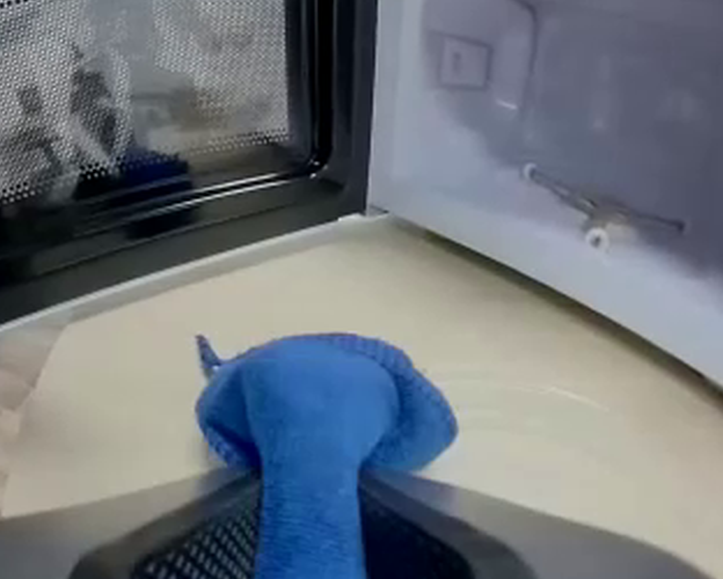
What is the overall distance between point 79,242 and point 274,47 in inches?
6.75

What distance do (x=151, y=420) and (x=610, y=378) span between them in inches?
9.51

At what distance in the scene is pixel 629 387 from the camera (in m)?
0.18

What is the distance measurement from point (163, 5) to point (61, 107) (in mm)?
80

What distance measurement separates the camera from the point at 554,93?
1.200 feet

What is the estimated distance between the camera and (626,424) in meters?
0.15

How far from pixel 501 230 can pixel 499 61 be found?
0.817 ft

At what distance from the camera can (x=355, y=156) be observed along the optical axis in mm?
259

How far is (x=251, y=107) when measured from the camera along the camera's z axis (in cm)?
20.6

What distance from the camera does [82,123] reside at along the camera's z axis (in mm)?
146

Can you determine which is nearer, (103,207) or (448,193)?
(103,207)

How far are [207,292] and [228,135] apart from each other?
0.10 metres

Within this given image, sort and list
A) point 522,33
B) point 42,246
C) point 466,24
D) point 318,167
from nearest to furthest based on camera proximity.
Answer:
point 42,246, point 318,167, point 466,24, point 522,33

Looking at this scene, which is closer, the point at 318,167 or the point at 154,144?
the point at 154,144

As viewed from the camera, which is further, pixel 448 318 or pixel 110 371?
pixel 448 318

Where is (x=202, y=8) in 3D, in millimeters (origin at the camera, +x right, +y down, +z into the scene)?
(-85, -163, 156)

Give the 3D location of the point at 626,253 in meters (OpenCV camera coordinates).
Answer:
(0.195, -0.027, 0.232)

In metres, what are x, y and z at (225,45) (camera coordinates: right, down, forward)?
(-0.077, -0.149, 0.176)

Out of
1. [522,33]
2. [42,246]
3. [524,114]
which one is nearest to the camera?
[42,246]

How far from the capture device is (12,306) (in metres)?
0.15

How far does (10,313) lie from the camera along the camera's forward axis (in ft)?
0.48

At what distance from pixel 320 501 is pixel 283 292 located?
5.83 inches

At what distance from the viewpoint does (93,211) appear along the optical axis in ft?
0.55
